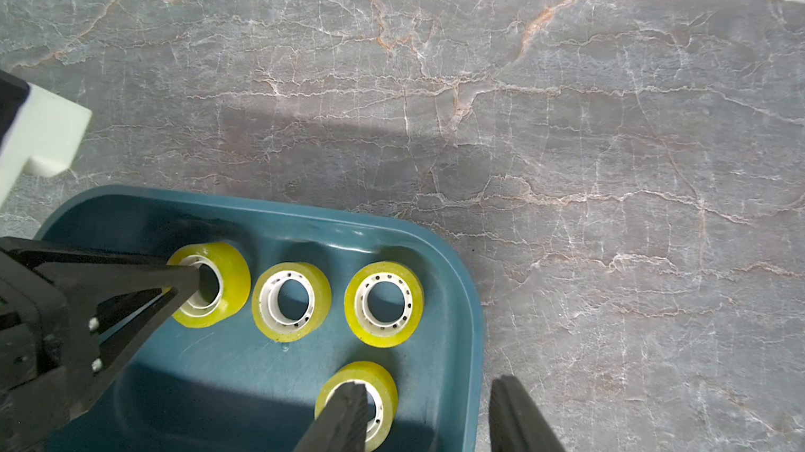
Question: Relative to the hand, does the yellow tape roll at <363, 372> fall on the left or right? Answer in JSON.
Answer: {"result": "left"}

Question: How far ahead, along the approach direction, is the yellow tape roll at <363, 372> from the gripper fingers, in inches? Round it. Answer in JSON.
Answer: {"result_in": 3}

